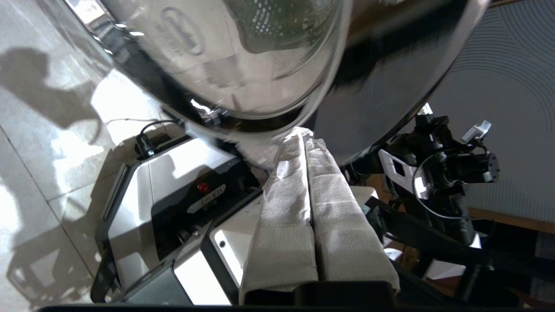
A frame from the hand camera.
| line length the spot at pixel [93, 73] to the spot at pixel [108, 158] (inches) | 9 |
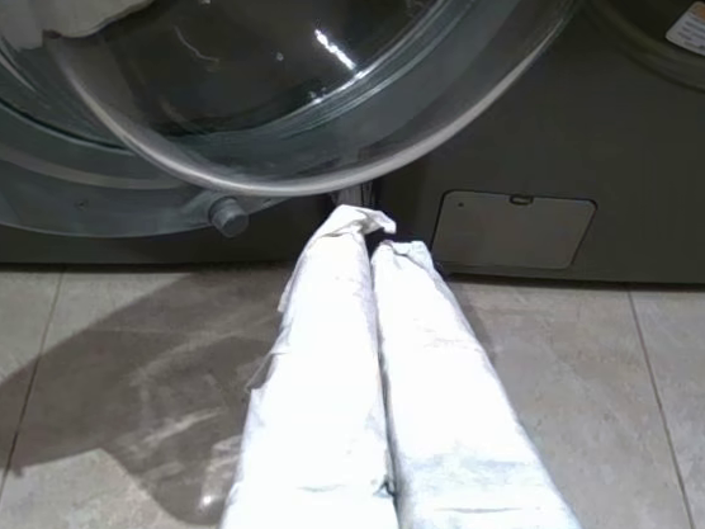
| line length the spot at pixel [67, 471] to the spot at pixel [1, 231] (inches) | 11 |
